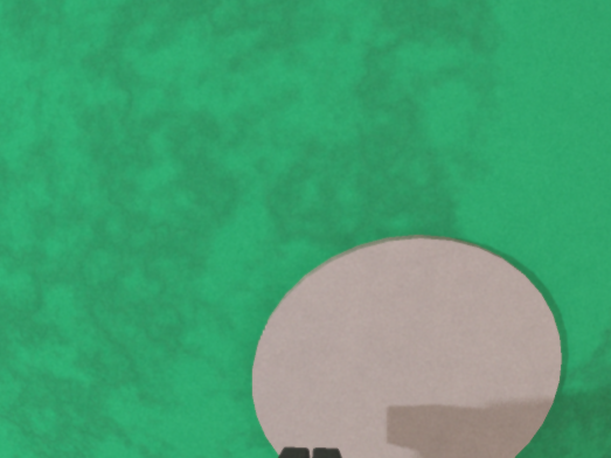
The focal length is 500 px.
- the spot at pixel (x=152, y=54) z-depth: 13.4 cm.
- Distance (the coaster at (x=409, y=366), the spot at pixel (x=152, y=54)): 12.0 cm.
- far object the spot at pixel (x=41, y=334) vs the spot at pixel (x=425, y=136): The spot at pixel (x=41, y=334).
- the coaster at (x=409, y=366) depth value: 14.9 cm.
